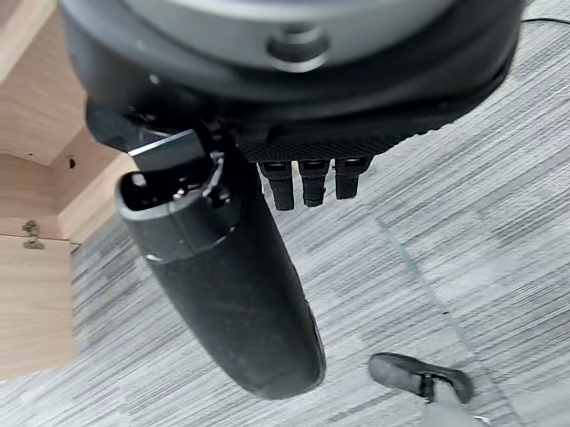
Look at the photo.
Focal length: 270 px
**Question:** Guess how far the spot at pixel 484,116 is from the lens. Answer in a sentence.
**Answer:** Seen from the camera, the spot at pixel 484,116 lies at a depth of 56.6 cm.

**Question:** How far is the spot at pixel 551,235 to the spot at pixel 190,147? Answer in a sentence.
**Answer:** The spot at pixel 190,147 lies at a distance from the spot at pixel 551,235 of about 68.4 cm.

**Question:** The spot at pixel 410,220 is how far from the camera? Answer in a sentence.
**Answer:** Along the camera's viewing axis, the spot at pixel 410,220 is 59.7 cm out.

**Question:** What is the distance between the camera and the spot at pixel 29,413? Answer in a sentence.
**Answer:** The spot at pixel 29,413 has a depth from the camera of 112.1 cm.

